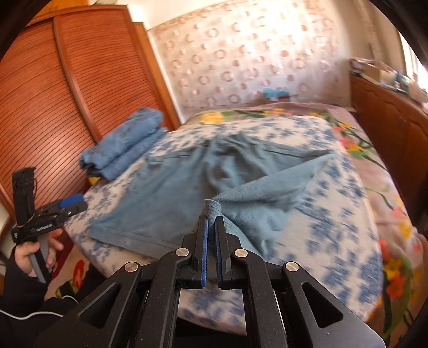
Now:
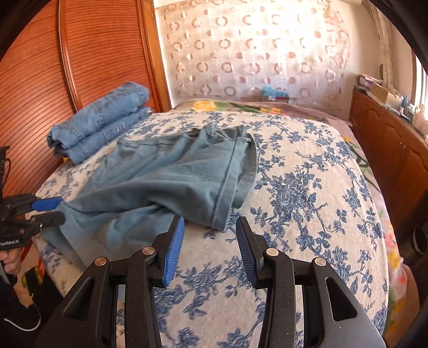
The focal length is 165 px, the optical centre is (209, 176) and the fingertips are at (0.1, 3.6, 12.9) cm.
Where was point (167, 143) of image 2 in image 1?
[186, 154]
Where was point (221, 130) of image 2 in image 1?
[227, 138]
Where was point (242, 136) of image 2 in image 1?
[245, 140]
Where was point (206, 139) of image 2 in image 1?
[217, 147]
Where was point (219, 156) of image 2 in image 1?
[228, 159]
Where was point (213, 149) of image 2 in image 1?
[223, 154]
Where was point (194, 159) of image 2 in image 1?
[209, 164]
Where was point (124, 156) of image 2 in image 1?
[153, 169]
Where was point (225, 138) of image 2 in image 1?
[231, 144]
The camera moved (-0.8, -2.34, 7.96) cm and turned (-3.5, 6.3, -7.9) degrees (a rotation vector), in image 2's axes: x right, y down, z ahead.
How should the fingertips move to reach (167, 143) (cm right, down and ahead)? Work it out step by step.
In image 1: (186, 154)
Lens distortion: small
Corrected for the turn = (186, 154) rotated by (3.5, -6.3, 7.9) degrees = (171, 139)
Disparity in x = 171 − 167 = 4 px, too small to triangulate
Depth by eye ≈ 28.5 cm
Right of the camera ≈ -7.5 cm
Down from the camera ≈ -6.0 cm
Offset = (right, down, depth) − fingertips = (-7.5, -6.0, 28.5) − (0.1, 3.6, 12.9) = (-7.6, -9.6, 15.6) cm
Between the fingers? no
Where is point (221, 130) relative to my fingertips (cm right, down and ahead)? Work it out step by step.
In image 1: (227, 138)
Lens distortion: small
Corrected for the turn = (227, 138) rotated by (3.5, -6.3, 7.9) degrees = (215, 129)
Disparity in x = 215 − 221 = -6 px, too small to triangulate
Depth by eye ≈ 28.6 cm
Right of the camera ≈ 2.1 cm
Down from the camera ≈ -8.3 cm
Offset = (right, down, depth) − fingertips = (2.1, -8.3, 28.6) − (0.1, 3.6, 12.9) = (2.0, -11.9, 15.7) cm
Between the fingers? no
